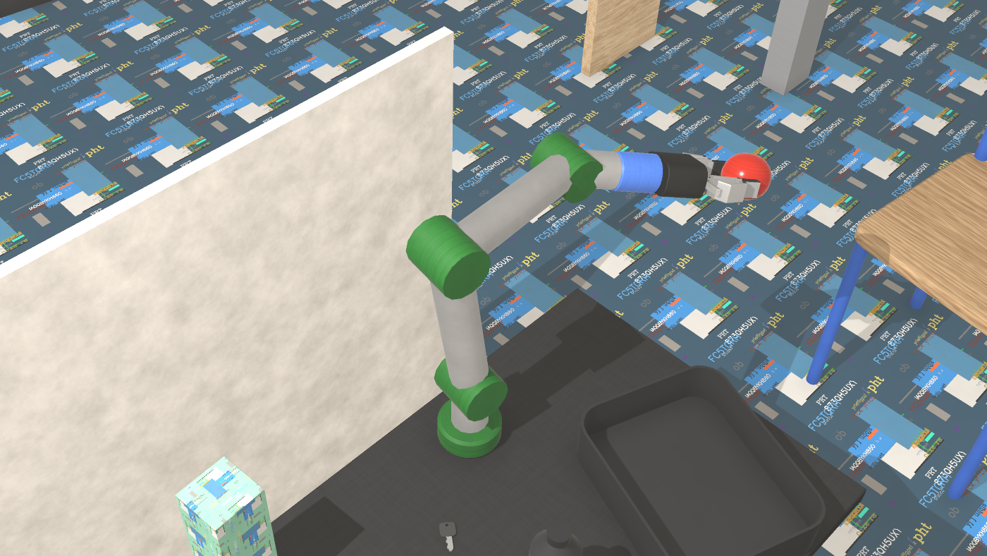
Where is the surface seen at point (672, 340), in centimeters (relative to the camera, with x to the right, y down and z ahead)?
(41.4, 14.4, 263.2)

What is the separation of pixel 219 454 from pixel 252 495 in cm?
60.9

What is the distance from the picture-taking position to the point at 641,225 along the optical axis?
289.8 centimetres

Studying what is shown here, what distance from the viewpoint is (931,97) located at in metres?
3.318

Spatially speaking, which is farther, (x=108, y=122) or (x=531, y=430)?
(x=108, y=122)

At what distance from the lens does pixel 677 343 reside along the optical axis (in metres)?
2.625

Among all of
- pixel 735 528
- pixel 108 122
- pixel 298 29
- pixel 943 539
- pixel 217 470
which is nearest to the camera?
pixel 217 470

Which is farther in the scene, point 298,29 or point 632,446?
point 298,29

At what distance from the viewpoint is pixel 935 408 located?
2.519 m

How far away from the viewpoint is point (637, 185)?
5.127 ft

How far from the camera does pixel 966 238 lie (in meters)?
2.229

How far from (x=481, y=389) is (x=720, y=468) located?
1.177ft

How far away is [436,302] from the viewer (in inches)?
53.22

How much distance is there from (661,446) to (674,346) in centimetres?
105.3

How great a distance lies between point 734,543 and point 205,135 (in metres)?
2.072

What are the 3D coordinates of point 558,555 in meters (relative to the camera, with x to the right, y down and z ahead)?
(0.075, 0.322, 1.324)

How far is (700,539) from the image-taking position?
1.485 m

